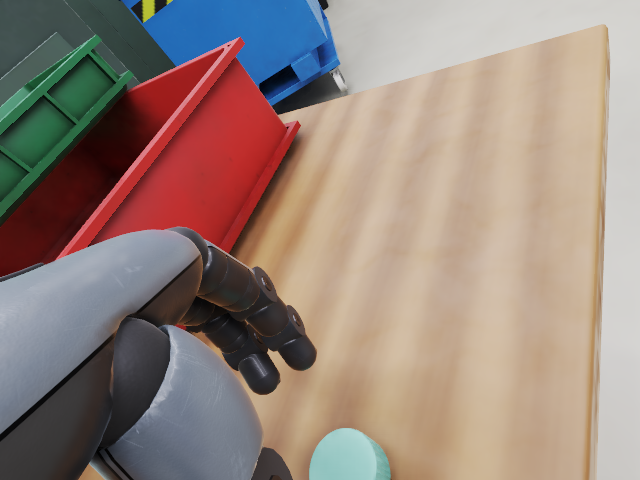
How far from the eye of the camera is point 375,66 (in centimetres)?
228.8

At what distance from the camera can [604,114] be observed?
0.255 metres

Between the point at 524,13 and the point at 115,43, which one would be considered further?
the point at 115,43

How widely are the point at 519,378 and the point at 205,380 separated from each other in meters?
0.153

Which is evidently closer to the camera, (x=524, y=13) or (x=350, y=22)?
(x=524, y=13)

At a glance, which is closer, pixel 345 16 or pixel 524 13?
pixel 524 13

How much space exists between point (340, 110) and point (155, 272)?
360 mm

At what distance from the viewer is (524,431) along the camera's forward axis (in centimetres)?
17.1

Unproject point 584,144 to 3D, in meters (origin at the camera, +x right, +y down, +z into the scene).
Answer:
(0.155, -0.056, 0.244)

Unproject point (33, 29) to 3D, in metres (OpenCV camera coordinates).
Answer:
(-0.550, -0.404, 0.801)

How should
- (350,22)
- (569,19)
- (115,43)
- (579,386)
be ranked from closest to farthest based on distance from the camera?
(579,386)
(569,19)
(350,22)
(115,43)

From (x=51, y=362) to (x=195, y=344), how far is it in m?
0.030

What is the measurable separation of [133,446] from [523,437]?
15.6 centimetres

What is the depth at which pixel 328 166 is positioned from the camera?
1.217 feet

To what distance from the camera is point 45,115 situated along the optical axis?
41.1cm

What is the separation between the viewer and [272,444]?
227 mm

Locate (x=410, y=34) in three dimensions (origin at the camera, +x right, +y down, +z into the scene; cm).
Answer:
(50.1, -113.9, 231.0)

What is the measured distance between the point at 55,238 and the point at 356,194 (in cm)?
49.3

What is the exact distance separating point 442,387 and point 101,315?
0.550 ft

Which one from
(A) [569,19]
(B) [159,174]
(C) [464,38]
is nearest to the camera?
(B) [159,174]

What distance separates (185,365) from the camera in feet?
0.270

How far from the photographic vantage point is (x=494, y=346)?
0.198m

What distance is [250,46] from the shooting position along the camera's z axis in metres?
2.069
